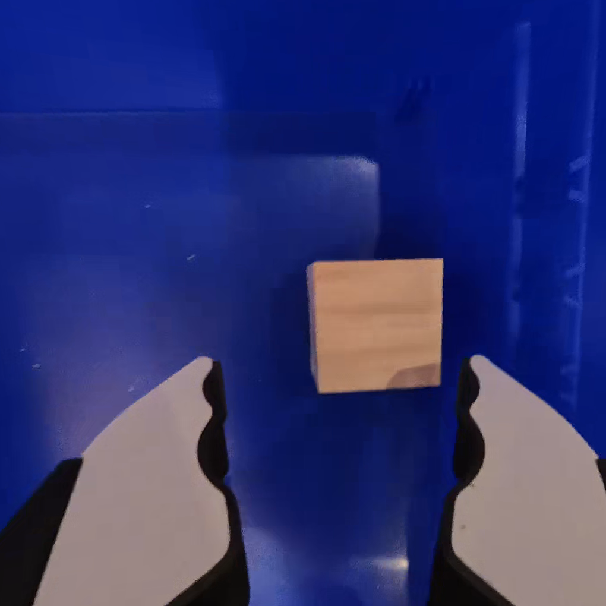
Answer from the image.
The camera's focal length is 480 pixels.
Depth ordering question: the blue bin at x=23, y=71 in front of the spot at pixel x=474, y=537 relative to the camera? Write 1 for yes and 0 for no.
0

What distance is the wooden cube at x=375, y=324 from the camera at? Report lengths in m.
roughly 0.144 metres

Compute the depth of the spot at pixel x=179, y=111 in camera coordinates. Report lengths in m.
roughly 0.179 metres

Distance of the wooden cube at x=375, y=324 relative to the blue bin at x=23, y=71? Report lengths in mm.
roughly 119 millimetres

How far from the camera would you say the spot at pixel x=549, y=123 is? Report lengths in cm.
roughly 12.1 centimetres

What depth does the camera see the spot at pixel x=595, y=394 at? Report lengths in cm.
roughly 10.3 centimetres

